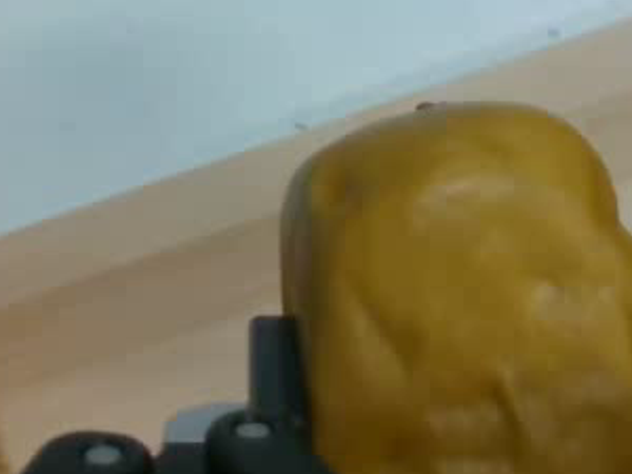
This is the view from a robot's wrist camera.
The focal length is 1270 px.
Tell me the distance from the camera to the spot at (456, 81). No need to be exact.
I'd say 36cm.
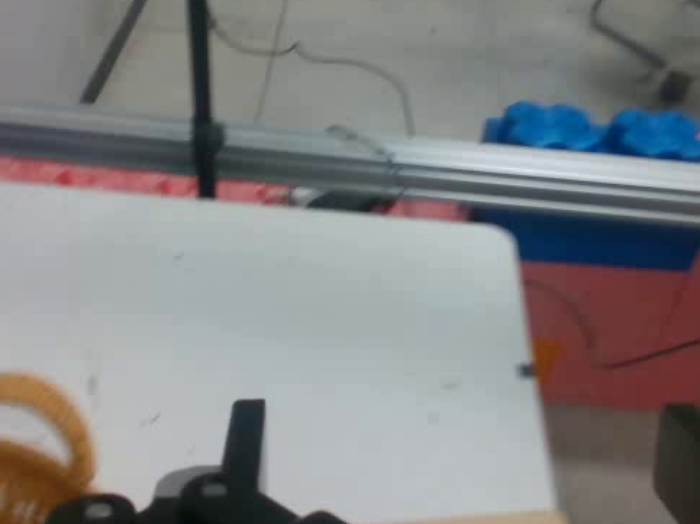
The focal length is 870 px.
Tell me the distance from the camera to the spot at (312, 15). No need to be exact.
I'd say 299cm.
